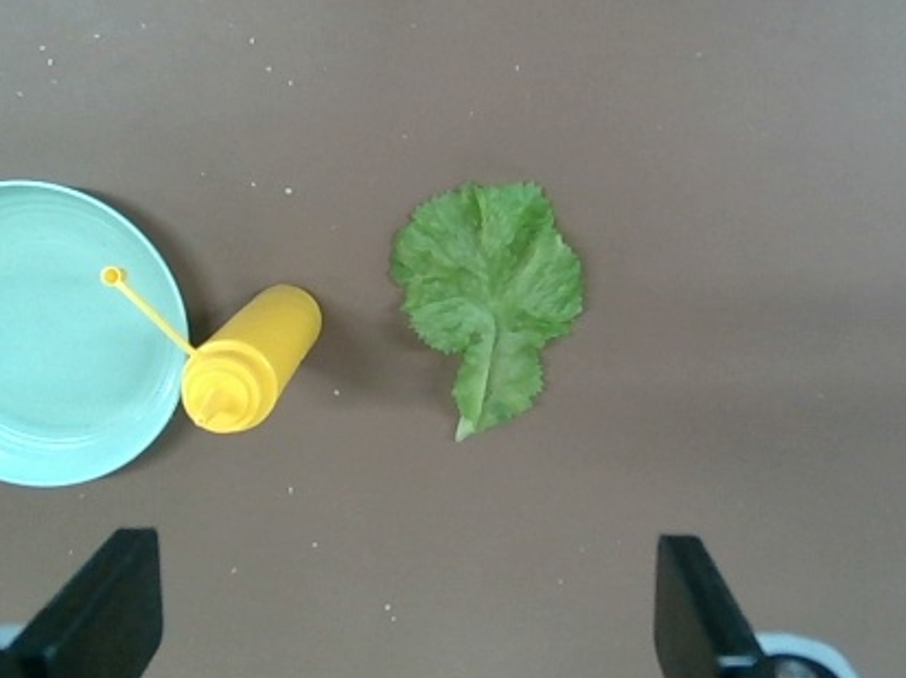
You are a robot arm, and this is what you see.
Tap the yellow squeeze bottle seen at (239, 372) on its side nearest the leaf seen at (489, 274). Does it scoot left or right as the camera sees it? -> Left.
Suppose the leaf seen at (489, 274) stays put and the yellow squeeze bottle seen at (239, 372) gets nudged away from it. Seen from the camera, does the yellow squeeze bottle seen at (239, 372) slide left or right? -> Left.
